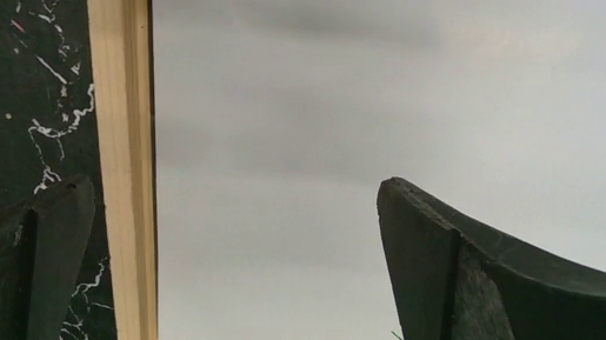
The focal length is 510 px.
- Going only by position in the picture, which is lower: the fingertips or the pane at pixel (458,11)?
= the fingertips
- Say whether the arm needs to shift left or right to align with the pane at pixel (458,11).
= right
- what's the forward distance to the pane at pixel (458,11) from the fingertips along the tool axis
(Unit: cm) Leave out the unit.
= 8
